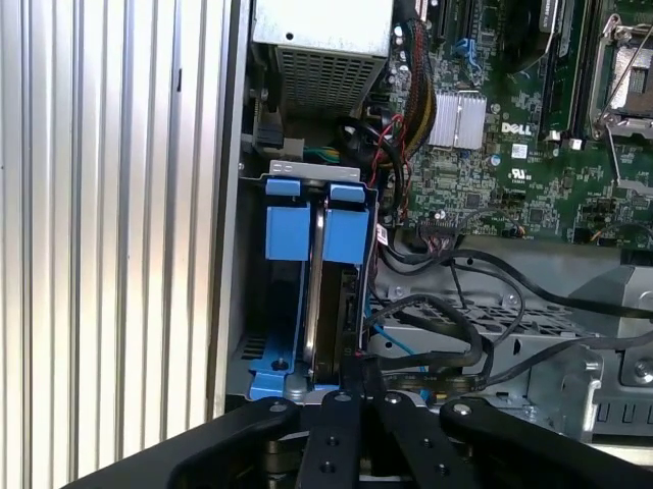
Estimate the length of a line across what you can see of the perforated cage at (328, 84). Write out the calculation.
Physical size ~ 4.9 cm
Opposite edges: (284, 80), (369, 88)
Size in pixels = sqrt((369 - 284)**2 + (88 - 80)**2) = 85 px
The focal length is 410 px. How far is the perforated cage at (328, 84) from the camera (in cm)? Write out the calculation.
Distance from the camera = focal length * physical size / size in pixels = 410 * 4.9 / 85 = 23.6 cm
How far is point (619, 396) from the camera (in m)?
0.281
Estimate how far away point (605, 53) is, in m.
0.334
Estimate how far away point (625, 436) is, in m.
0.286
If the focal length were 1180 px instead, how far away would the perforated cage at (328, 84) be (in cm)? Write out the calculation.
Distance from the camera = focal length * physical size / size in pixels = 1180 * 4.9 / 85 = 68.0 cm
